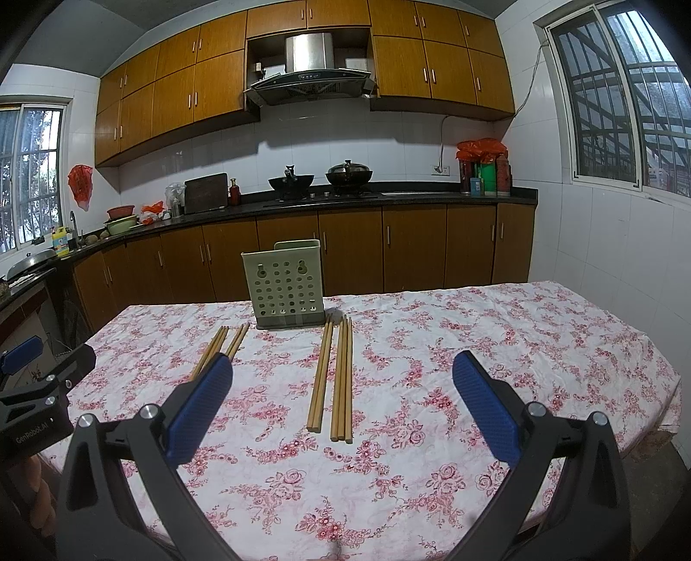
The answer for where the range hood located at x=313, y=77 is vertically in the image relative to the perforated utensil holder located at x=284, y=277 is up.
toward the perforated utensil holder located at x=284, y=277, the camera-relative depth direction for the range hood located at x=313, y=77: closer
Camera depth of the perforated utensil holder located at x=284, y=277 relative to the floral cloth located at x=284, y=491: farther.
For the range hood located at x=313, y=77 versus the floral cloth located at x=284, y=491 in the camera frame, the vertical direction is up.
